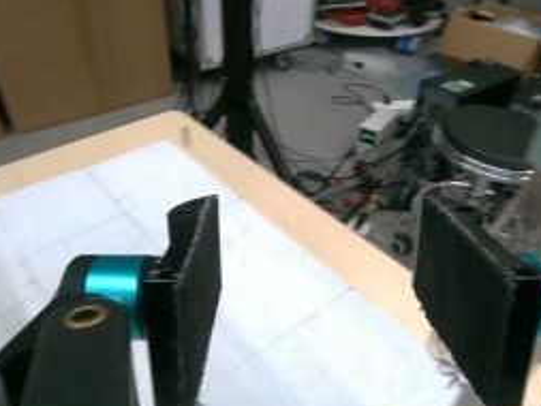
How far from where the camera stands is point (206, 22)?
2.157 metres

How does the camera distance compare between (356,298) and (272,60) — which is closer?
(356,298)

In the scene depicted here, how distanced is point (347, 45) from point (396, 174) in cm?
147.0

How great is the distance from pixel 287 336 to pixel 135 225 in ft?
0.793

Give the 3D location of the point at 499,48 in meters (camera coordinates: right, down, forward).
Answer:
(1.182, -0.801, 2.409)

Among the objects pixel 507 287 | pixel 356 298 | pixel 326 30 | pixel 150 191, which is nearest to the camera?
pixel 507 287

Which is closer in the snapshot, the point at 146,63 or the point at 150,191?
the point at 150,191

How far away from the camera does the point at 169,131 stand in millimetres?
784

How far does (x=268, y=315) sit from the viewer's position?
46.2cm

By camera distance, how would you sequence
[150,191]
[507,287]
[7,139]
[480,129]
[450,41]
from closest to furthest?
[507,287] < [150,191] < [480,129] < [7,139] < [450,41]

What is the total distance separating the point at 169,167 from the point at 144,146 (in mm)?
76

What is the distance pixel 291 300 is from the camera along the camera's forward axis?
1.566 feet

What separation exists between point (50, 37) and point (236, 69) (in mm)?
845

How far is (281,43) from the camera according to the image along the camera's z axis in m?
2.655

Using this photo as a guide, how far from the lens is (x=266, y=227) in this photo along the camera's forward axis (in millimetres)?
568

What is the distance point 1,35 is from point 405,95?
5.998 feet

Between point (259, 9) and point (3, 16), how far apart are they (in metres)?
1.211

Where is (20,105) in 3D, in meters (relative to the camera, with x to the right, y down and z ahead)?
(-1.029, -0.400, 1.916)

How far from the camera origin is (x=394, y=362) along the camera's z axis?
1.379 ft

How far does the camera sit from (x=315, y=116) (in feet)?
7.273

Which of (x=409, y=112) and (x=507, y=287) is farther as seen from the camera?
(x=409, y=112)

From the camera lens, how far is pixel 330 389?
398mm

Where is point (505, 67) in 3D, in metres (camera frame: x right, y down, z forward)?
(0.894, -0.516, 1.769)
